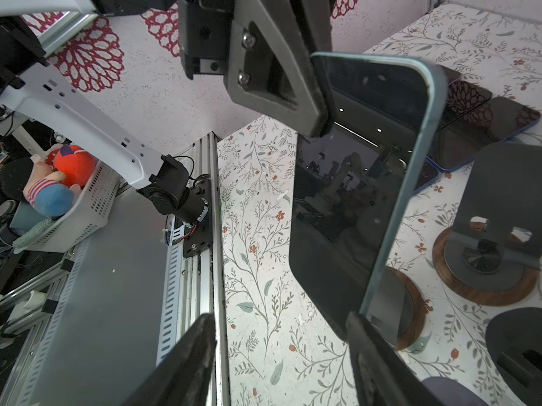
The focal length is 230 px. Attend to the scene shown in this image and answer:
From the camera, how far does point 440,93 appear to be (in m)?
0.065

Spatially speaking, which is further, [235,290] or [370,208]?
[235,290]

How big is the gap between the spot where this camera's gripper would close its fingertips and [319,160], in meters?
0.080

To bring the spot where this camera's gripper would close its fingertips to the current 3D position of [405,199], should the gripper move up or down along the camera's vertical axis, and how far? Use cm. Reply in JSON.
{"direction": "up", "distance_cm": 4.9}

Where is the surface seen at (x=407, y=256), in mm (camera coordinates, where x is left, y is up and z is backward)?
(-185, -67, -299)

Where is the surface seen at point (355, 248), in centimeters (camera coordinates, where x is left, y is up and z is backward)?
(-4.3, -2.1, -11.3)

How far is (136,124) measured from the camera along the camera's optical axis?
0.691 meters

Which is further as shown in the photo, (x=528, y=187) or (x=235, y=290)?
(x=235, y=290)

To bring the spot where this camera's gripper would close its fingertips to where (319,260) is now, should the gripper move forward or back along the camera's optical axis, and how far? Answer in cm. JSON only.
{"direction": "forward", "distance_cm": 5.3}

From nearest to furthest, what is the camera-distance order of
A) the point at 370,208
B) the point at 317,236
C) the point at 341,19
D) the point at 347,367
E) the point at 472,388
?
the point at 370,208, the point at 317,236, the point at 472,388, the point at 347,367, the point at 341,19

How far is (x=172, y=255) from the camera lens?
51.8 centimetres

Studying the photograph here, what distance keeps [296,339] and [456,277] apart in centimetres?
21.1

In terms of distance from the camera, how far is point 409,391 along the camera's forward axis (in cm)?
5.7

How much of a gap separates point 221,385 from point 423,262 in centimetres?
31.8

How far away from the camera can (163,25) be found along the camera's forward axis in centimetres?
54.1

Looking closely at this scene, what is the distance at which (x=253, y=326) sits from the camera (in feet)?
1.149

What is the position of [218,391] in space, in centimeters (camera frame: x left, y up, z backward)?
(7.2, -24.5, -32.6)

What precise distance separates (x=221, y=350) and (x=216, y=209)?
0.271m

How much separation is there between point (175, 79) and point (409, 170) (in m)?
0.699

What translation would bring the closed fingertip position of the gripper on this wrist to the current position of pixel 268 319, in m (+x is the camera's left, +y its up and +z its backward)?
(0.006, -0.115, -0.249)

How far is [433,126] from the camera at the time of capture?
70 millimetres

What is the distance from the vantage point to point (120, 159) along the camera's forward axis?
0.390 metres

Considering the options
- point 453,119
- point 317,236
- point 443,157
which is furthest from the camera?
point 453,119

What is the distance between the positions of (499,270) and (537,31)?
448 mm

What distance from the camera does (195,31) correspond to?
0.440ft

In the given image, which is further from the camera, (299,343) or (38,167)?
(38,167)

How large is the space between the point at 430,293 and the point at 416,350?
0.205ft
